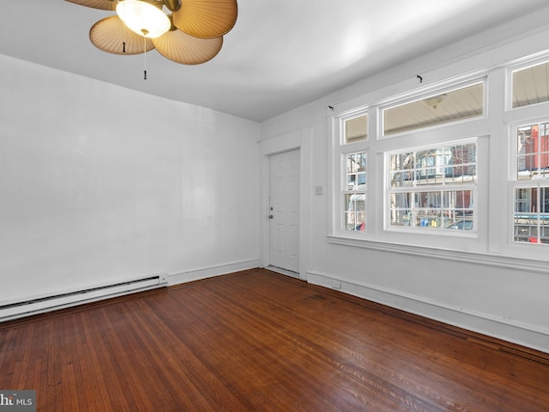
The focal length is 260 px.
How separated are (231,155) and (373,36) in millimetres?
2909

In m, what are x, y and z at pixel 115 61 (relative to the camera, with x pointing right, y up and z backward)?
(-1.76, 1.60, -2.96)

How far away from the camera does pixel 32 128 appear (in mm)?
3023

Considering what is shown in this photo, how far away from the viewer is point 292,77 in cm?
330

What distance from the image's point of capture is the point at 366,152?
3458 millimetres

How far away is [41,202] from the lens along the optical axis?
3.07 metres

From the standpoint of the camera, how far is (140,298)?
3503 mm

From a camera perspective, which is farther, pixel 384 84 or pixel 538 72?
pixel 384 84

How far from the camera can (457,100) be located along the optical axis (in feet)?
9.01

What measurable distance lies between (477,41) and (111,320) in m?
4.61

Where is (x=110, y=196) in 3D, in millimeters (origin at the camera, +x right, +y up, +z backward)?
(-2163, 126, -3529)

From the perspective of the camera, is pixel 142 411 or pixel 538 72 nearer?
pixel 142 411

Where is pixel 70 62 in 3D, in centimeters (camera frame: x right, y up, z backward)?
(-226, 160, -297)

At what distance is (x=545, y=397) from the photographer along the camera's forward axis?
1686 millimetres

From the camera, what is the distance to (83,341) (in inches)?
96.5

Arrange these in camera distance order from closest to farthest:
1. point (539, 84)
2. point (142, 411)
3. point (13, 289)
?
point (142, 411) < point (539, 84) < point (13, 289)

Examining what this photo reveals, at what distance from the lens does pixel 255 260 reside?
198 inches

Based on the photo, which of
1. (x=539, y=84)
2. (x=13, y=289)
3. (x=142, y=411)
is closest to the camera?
(x=142, y=411)

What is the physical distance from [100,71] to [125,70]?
1.04 ft

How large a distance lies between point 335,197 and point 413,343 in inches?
79.7

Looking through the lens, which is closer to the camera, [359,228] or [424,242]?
[424,242]

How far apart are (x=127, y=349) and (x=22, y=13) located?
295 cm

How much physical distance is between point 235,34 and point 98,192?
101 inches
